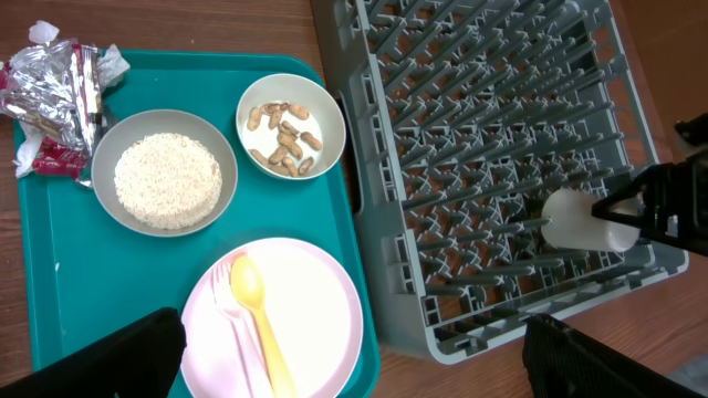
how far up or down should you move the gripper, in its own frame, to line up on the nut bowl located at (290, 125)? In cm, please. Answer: Down by 3.5 cm
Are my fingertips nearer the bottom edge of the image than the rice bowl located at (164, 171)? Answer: Yes
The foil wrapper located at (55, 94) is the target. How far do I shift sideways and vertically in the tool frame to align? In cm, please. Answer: Left by 24.7 cm, up by 2.1 cm
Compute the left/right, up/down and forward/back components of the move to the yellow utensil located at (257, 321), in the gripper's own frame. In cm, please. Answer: Left by 10.0 cm, down by 20.0 cm, forward by 20.3 cm
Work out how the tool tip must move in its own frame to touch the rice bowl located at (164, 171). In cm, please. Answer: Left by 19.0 cm, down by 5.9 cm, forward by 26.1 cm
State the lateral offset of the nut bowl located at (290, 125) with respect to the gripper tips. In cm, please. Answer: Left by 7.6 cm
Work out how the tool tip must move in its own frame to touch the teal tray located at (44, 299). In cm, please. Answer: Left by 26.4 cm, down by 13.7 cm, forward by 16.4 cm
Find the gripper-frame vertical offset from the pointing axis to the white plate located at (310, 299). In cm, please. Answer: Down by 19.8 cm
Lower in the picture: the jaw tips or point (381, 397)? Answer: Point (381, 397)
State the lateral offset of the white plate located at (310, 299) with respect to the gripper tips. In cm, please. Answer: Left by 4.9 cm
